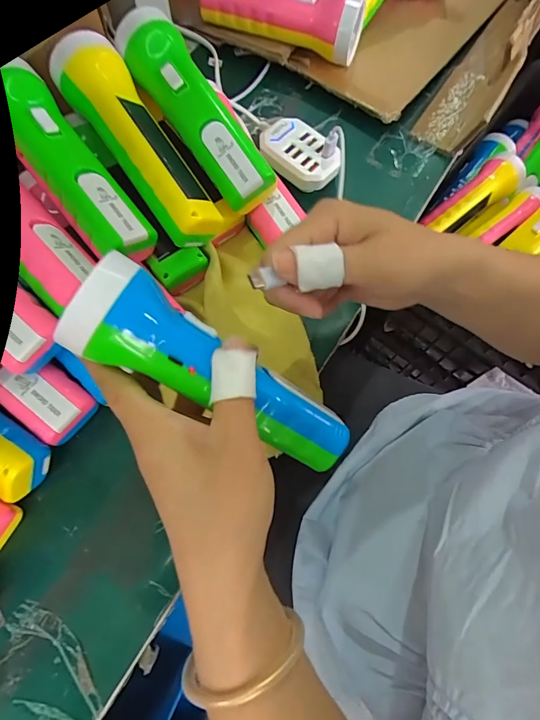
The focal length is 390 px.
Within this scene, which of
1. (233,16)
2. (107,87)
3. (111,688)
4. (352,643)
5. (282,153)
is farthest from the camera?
(233,16)

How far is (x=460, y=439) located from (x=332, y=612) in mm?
191

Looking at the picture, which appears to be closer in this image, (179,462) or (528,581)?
(179,462)

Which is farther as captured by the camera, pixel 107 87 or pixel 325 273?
pixel 107 87

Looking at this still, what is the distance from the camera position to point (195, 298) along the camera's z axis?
31.4cm

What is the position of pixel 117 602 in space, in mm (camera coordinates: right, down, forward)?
(-99, 157, 253)

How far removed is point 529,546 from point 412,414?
0.20 metres

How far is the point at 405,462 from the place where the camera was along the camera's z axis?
1.258 ft

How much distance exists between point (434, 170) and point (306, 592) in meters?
0.42

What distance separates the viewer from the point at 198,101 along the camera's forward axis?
29.7 cm

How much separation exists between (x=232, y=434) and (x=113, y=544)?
0.501 feet

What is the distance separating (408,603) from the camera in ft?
1.02

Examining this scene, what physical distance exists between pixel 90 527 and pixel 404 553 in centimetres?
25.6

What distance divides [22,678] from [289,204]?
0.37 meters

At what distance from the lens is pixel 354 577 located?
326 millimetres

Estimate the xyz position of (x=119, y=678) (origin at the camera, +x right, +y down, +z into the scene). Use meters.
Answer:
(-0.093, 0.197, 0.242)

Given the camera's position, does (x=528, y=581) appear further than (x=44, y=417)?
No

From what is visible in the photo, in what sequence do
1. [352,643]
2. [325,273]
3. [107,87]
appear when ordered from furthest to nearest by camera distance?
1. [352,643]
2. [107,87]
3. [325,273]

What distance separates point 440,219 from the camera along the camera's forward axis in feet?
1.57

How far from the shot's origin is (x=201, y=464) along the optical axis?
0.563 feet

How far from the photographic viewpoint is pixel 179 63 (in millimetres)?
297

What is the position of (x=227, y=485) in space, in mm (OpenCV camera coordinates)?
(-19, 56, 174)

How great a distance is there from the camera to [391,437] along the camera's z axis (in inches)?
15.53
